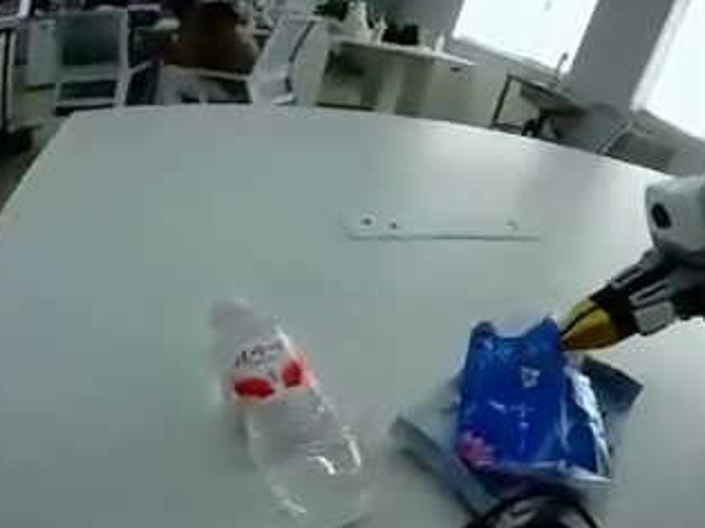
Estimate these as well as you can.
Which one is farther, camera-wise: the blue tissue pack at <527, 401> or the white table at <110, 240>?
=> The white table.
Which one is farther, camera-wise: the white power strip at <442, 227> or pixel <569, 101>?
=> Pixel <569, 101>.
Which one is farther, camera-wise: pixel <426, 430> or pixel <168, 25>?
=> Pixel <168, 25>.
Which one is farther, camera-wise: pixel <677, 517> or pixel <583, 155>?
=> Pixel <583, 155>.
